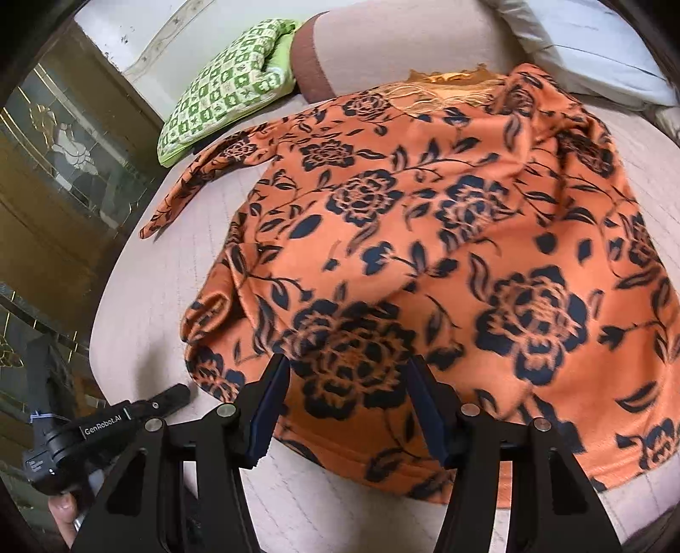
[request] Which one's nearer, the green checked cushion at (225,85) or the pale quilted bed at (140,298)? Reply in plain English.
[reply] Of the two, the green checked cushion at (225,85) and the pale quilted bed at (140,298), the one nearest the camera is the pale quilted bed.
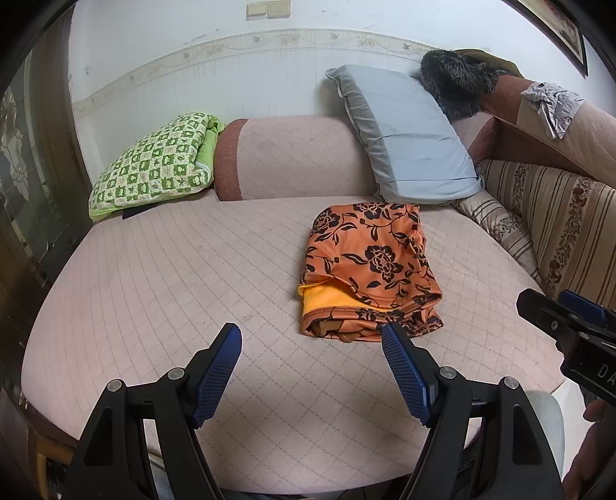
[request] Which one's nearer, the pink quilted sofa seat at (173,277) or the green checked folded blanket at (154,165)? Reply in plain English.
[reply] Of the two, the pink quilted sofa seat at (173,277) and the green checked folded blanket at (154,165), the one nearest the camera is the pink quilted sofa seat.
